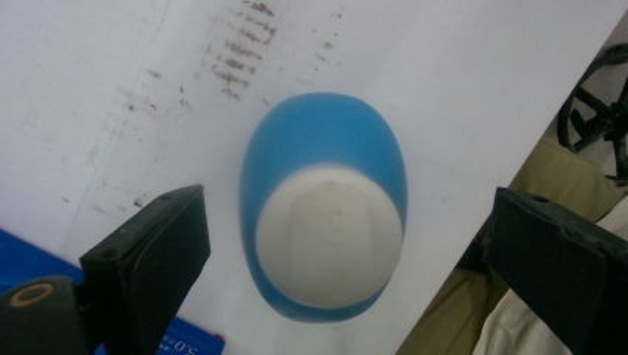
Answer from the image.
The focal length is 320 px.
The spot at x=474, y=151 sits 25.9 centimetres from the camera.
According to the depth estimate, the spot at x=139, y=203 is 26.0 centimetres from the camera.
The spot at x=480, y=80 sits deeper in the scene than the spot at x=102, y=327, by 18.7 centimetres.
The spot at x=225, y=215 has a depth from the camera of 26.3 centimetres.
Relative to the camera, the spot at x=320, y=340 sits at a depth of 28.5 centimetres.
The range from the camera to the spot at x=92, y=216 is 26.0 centimetres.
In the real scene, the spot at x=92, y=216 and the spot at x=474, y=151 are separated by 31.5 centimetres, point to point.
